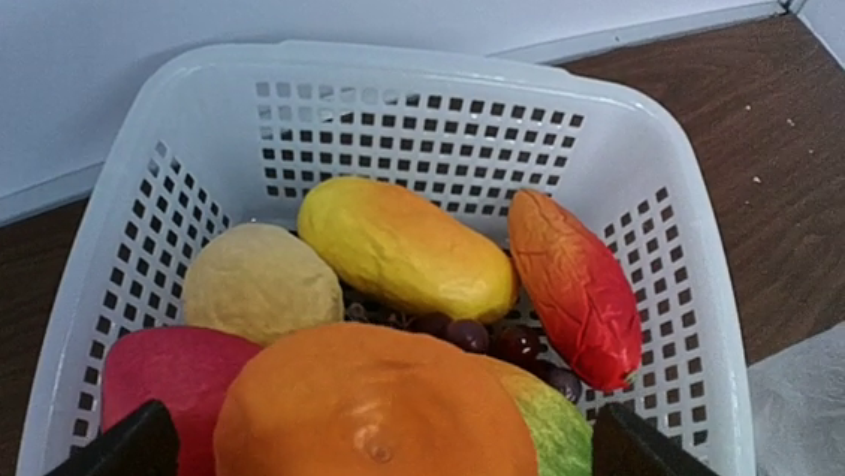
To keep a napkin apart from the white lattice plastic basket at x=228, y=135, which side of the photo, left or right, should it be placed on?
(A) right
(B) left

A

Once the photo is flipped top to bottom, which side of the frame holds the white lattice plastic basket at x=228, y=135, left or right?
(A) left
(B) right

A

